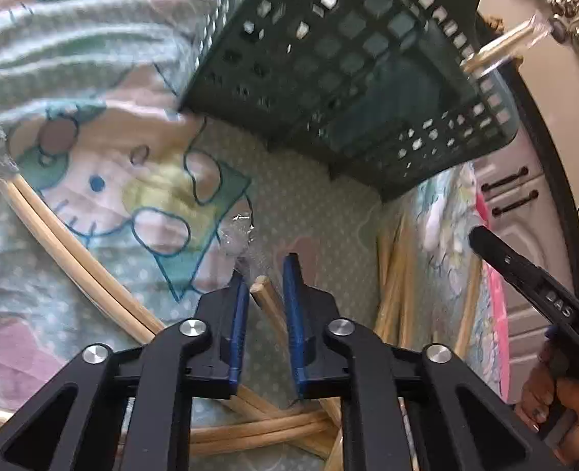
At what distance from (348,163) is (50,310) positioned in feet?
0.57

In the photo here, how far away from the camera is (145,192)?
0.12m

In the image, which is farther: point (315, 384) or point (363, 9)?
point (363, 9)

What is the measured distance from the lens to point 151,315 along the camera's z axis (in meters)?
0.10

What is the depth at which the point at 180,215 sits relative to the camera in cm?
12.3

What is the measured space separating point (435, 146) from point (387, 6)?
0.347ft

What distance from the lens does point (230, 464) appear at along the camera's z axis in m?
0.10

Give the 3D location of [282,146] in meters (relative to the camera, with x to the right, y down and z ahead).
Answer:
(-0.004, -0.050, 0.174)

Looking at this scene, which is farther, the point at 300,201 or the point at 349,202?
the point at 349,202

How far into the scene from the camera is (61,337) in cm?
8.0

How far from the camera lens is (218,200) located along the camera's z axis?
0.14 metres

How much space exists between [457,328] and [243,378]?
23.1cm

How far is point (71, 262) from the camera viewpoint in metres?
0.09

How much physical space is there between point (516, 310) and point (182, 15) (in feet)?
3.00

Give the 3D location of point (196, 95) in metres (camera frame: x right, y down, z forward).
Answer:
(-0.042, -0.063, 0.130)

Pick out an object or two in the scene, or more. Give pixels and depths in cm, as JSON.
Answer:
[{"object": "dark green perforated utensil holder", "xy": [343, 71], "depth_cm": 12.2}, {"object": "pale green cartoon-cat cloth", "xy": [92, 81], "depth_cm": 10.6}]

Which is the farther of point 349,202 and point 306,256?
point 349,202

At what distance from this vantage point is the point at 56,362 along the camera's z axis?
0.251ft
